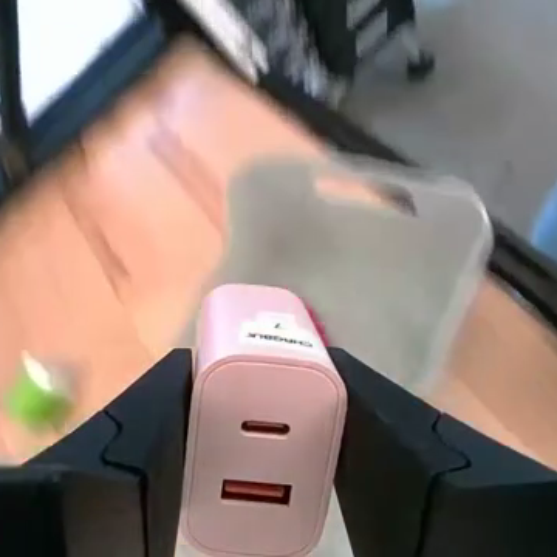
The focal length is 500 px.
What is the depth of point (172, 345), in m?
0.35
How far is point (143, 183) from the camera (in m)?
0.43
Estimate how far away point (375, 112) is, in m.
1.28
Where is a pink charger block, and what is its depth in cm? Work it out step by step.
Pixel: (268, 396)
Opposite edges: (191, 416), (340, 430)
Span in the image = √((340 − 191)² + (430 − 416)²) = 150 px
True span ≈ 2.6 cm
Distance from the camera = focal length × true span ÷ span in the image = 500 × 2.6 ÷ 150 = 8.7 cm
